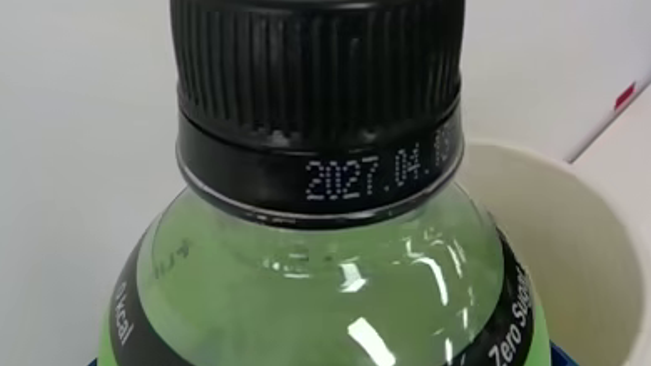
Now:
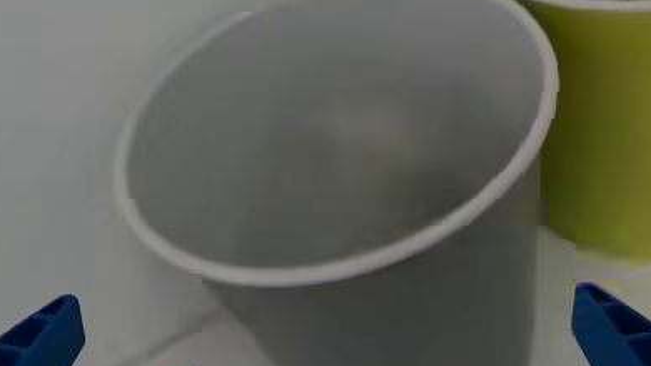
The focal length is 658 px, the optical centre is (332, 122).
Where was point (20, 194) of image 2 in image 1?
out of view
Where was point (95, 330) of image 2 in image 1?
out of view
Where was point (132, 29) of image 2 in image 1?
out of view
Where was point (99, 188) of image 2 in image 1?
out of view
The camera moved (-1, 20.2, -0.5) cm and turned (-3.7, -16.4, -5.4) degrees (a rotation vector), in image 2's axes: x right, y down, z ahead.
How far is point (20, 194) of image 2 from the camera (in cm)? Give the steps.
Match in image 1: out of view, so can't triangulate
Estimated depth ≈ 37.7 cm
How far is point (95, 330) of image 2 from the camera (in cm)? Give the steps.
Match in image 1: out of view, so can't triangulate
Estimated depth ≈ 45.6 cm
